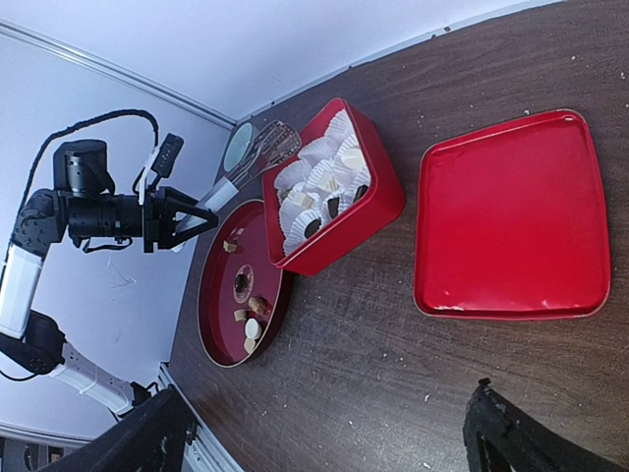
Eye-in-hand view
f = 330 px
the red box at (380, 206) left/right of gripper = Right.
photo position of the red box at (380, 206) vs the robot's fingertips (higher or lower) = Higher.
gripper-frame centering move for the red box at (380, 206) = Right by 0.063 meters and down by 0.026 meters.
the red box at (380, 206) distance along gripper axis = 0.270 meters.
